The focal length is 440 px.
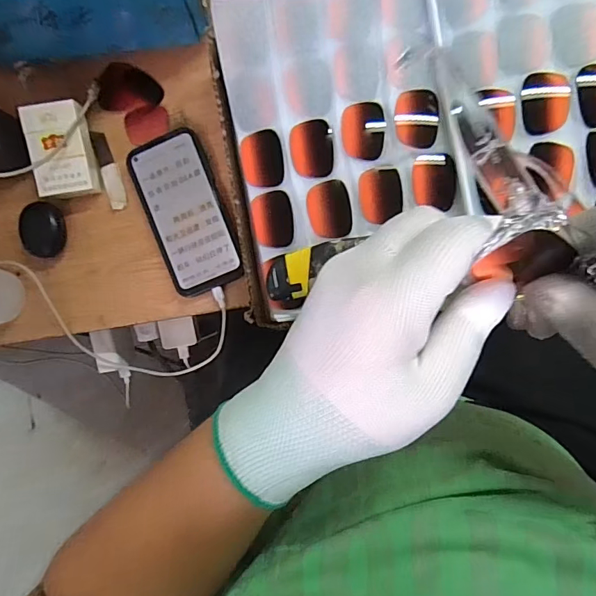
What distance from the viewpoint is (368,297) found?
16.5 cm

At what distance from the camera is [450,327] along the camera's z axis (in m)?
0.18

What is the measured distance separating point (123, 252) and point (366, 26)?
0.33 m

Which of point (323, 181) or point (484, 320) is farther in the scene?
point (323, 181)

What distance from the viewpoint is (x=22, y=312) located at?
1.700 ft

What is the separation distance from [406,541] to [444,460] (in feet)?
0.18

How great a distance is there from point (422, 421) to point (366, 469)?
0.375ft

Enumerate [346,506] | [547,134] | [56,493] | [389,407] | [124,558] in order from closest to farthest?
[389,407]
[124,558]
[346,506]
[547,134]
[56,493]

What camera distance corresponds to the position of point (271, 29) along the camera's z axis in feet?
1.32

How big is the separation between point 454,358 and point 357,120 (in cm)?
27.8

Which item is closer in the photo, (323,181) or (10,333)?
(323,181)

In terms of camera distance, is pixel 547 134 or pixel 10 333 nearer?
pixel 547 134

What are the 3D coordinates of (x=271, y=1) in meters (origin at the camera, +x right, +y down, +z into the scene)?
(-0.021, -0.249, 0.404)

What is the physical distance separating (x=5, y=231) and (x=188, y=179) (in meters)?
0.24

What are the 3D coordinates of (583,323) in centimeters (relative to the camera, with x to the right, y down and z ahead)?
(12.2, 1.1, 18.4)

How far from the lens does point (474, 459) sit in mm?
263

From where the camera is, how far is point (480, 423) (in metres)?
0.29

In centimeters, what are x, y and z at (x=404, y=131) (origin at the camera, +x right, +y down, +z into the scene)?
(9.3, -14.1, 39.5)

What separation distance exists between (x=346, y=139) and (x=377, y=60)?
71 mm

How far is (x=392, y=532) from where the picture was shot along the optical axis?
9.23 inches

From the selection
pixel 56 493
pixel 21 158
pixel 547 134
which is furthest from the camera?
pixel 56 493

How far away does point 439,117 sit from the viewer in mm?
394

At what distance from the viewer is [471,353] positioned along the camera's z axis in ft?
0.61
